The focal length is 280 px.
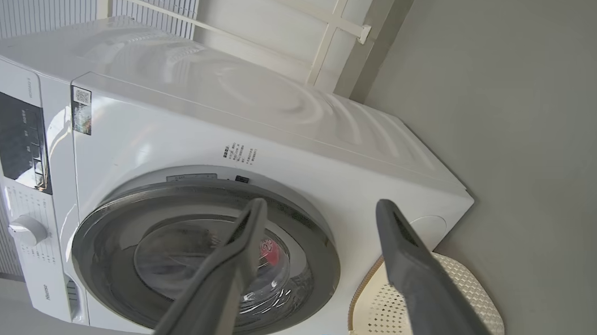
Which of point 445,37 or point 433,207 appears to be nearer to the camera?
point 433,207

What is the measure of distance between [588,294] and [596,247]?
67mm

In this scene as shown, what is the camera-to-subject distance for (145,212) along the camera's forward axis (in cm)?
45.8

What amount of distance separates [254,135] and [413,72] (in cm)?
77.6

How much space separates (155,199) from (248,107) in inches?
9.10

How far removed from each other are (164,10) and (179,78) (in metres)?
0.893

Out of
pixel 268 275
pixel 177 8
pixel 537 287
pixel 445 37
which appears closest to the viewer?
pixel 537 287

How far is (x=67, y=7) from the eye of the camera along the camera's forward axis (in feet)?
3.831

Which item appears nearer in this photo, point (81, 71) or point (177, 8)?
point (81, 71)

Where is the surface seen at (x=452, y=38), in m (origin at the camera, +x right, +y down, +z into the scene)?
(0.462, -0.390, 0.827)

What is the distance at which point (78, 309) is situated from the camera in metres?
0.645

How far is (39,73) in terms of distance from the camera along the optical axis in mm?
377

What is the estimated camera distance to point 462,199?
54.8 cm

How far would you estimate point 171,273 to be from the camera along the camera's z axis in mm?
608

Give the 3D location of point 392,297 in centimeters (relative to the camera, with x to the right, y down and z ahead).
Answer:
(22.6, 31.4, 64.0)

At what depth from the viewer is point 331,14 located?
1.267 meters

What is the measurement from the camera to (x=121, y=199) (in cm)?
43.3

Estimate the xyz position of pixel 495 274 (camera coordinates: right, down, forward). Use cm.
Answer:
(37.1, 20.1, 48.7)

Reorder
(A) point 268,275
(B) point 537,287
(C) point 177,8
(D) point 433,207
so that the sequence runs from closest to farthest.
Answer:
1. (B) point 537,287
2. (D) point 433,207
3. (A) point 268,275
4. (C) point 177,8

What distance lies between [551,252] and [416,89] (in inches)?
26.31

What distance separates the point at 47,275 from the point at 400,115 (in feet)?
3.507

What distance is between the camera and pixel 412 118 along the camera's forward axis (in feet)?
3.015
